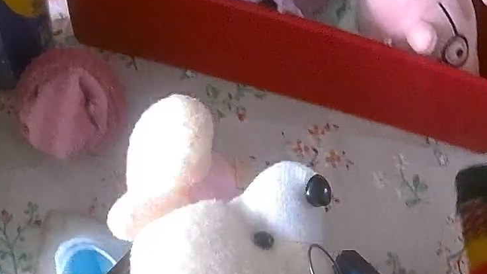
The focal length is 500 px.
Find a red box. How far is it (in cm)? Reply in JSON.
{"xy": [283, 51], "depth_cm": 26.2}
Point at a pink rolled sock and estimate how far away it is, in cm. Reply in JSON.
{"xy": [71, 104], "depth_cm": 22.4}
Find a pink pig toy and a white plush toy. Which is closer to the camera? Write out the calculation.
Pink pig toy: at (428, 4), depth ≈ 25.5 cm
White plush toy: at (230, 269), depth ≈ 11.1 cm
Comparison: 11.1 < 25.5
Closer to the camera: white plush toy
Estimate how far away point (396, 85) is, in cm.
26.7
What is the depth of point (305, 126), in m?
0.295
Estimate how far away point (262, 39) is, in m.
0.256
